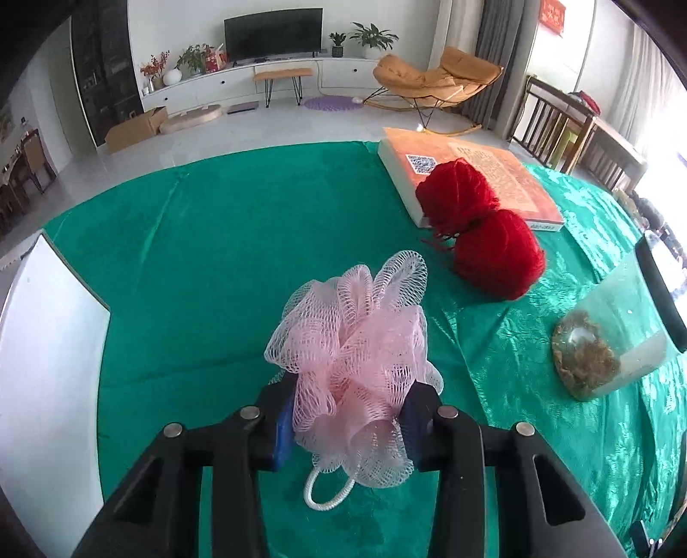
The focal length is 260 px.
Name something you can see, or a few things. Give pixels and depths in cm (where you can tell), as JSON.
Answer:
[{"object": "book", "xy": [493, 171], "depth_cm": 24.5}, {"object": "green tablecloth", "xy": [214, 240], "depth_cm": 19.6}, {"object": "white box", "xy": [47, 365]}, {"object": "pink mesh bath pouf", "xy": [352, 343]}]

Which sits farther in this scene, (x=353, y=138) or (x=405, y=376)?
(x=353, y=138)

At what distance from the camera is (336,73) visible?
5.661 ft

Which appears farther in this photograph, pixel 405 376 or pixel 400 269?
pixel 400 269

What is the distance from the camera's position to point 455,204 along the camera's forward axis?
0.158m

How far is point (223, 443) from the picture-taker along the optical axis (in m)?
0.060

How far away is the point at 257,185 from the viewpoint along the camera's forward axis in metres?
0.238

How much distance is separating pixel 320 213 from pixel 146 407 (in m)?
0.199

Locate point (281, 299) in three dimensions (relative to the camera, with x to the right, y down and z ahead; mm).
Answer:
(-43, 3, 169)

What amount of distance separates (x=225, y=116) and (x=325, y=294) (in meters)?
2.376

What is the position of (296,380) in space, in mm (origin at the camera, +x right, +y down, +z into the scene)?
(-20, 33, 99)

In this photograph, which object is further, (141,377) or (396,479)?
(141,377)

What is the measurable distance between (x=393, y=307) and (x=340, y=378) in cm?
3.9

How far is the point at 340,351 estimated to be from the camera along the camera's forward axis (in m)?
0.106

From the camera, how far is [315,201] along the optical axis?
22.5 cm

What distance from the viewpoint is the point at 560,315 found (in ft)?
0.574

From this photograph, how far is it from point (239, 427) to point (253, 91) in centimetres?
259.1

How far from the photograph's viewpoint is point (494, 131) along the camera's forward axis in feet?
5.785
